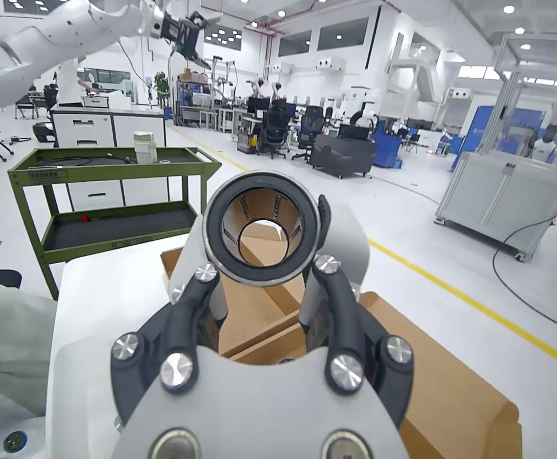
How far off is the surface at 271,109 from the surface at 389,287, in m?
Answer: 3.715 metres.
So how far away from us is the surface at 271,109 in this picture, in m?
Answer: 4.046 metres.
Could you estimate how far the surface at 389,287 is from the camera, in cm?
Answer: 158.4 centimetres.
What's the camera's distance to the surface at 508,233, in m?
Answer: 2.187 metres.
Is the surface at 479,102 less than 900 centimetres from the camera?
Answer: Yes.
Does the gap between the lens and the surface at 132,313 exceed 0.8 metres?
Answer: No.
